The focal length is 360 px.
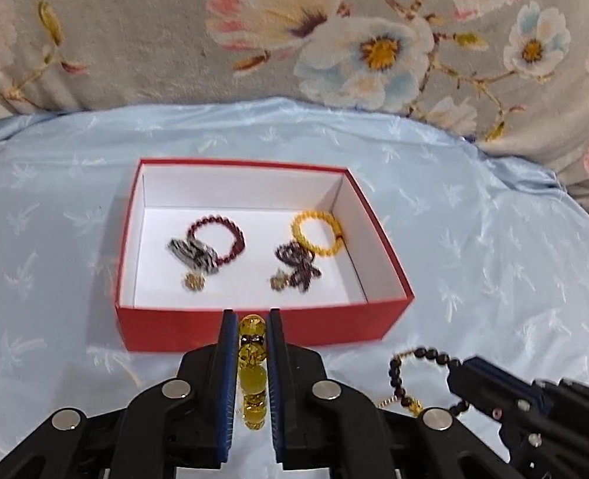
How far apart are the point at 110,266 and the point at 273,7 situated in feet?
1.240

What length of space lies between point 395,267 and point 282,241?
5.11 inches

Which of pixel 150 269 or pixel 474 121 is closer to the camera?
pixel 150 269

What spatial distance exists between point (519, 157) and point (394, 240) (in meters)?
0.471

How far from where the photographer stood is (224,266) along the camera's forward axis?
34.5 centimetres

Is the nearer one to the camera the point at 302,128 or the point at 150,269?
the point at 150,269

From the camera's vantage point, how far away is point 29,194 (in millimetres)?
339

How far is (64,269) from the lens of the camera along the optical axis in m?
0.291

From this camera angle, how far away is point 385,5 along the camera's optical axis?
421mm

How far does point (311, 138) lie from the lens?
50.7 cm

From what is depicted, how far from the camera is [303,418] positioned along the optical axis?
0.072 m

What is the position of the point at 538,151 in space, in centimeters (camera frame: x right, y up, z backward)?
(54.0, 18.1, -64.2)

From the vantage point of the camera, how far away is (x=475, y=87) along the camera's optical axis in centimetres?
55.8

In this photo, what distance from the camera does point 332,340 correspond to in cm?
29.7

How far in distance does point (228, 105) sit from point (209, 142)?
0.098m

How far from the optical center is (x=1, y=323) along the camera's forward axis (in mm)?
229

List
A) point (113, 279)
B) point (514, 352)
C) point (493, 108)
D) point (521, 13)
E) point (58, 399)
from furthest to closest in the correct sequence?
point (493, 108) → point (521, 13) → point (514, 352) → point (113, 279) → point (58, 399)

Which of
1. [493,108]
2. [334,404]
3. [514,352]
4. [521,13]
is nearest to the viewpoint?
[334,404]

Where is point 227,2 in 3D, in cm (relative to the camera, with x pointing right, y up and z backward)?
(-7.8, 30.5, -38.8)

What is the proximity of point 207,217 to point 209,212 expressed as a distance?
0.015 m

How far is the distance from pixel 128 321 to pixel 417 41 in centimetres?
54.0

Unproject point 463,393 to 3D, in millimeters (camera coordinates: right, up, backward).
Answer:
(91, -81, -164)

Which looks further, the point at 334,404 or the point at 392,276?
the point at 392,276
